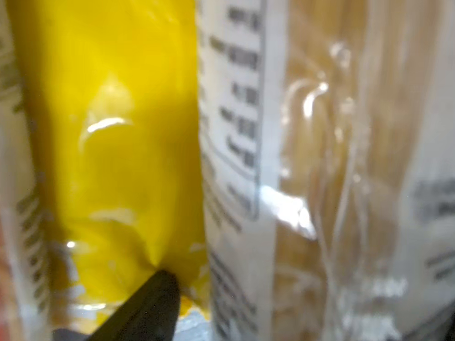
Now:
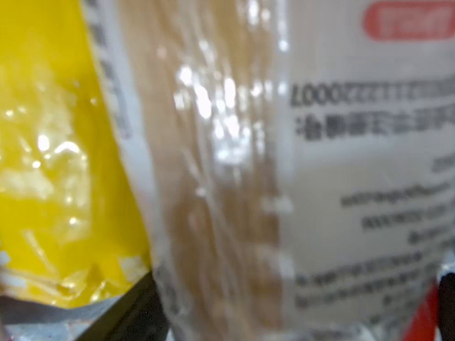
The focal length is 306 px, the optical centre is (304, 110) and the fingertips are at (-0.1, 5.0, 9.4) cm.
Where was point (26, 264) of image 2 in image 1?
[102, 295]
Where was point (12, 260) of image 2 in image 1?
[87, 292]
